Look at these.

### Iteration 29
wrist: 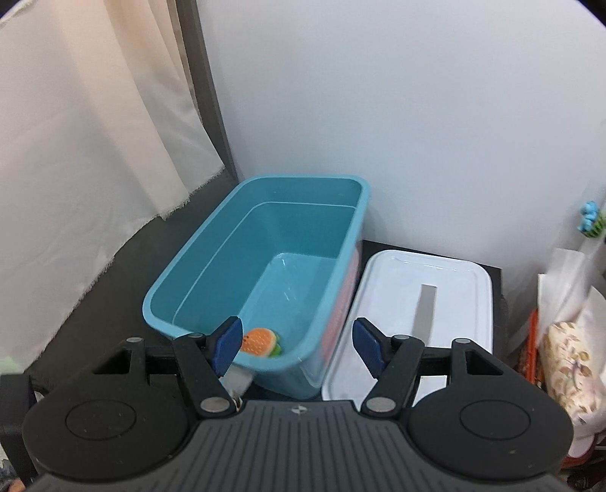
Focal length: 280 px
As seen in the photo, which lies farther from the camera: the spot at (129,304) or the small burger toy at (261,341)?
small burger toy at (261,341)

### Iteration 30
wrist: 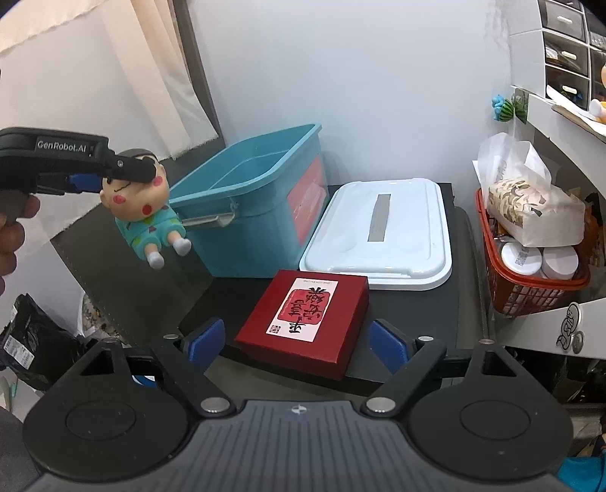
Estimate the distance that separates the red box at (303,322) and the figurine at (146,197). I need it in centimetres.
18

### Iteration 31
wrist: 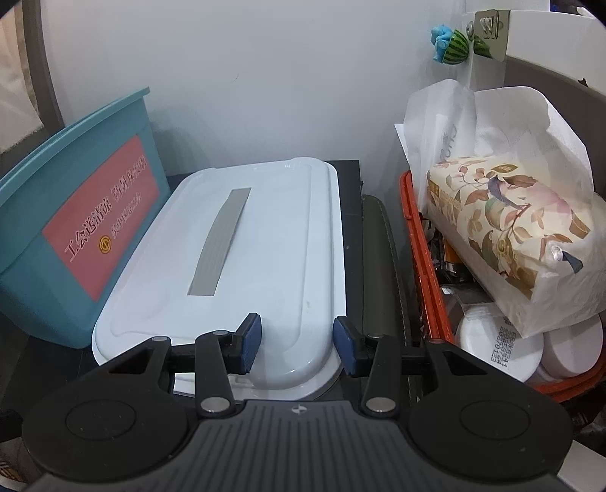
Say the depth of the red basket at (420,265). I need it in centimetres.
16
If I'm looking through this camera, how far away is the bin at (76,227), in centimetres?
17
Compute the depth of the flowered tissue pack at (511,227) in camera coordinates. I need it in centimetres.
9

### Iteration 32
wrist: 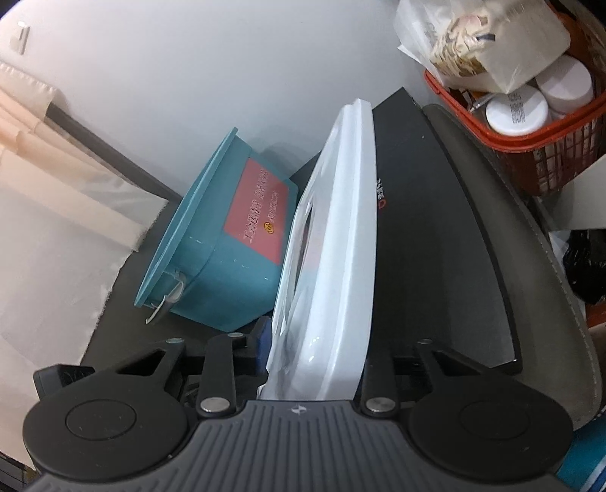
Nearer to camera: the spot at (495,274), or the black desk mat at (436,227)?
spot at (495,274)
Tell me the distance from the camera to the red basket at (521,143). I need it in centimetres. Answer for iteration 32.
13
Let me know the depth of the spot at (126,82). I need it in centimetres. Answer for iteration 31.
29
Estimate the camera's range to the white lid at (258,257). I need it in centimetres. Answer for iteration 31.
20
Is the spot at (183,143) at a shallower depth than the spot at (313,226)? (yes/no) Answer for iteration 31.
no
